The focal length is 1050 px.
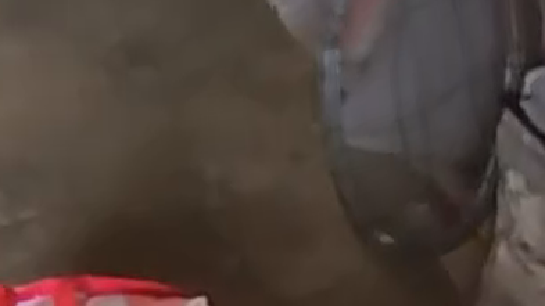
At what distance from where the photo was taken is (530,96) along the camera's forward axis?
1.046m

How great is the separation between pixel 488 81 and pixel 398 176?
0.229 metres

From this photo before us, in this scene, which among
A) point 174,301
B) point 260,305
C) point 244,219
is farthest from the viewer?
point 244,219

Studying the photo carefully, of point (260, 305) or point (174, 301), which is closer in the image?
point (174, 301)

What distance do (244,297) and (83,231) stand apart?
31.2 centimetres

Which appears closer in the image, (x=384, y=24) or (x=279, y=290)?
(x=279, y=290)

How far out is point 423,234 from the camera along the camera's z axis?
1.408m

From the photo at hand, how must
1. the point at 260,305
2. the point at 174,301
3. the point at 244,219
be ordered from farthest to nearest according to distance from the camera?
the point at 244,219 > the point at 260,305 > the point at 174,301

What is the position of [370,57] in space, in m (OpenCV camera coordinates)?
(0.153, -0.149, 1.633)

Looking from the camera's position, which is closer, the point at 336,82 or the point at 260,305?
the point at 260,305

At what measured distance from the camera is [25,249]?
1.508 m

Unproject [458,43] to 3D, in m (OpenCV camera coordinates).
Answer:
(0.243, -0.143, 1.373)

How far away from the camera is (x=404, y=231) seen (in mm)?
1420

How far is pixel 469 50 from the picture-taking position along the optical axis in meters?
1.381

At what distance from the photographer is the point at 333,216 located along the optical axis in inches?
60.18

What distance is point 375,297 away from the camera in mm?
1364

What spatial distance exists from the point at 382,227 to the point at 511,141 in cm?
37.8

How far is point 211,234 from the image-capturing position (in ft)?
4.826

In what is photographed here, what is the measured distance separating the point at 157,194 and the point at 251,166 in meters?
0.223

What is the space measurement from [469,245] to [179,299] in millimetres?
430

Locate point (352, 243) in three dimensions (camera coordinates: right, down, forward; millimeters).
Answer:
(112, 125, 1459)

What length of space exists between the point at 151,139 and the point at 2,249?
303mm

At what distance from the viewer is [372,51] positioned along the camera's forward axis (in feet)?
5.330
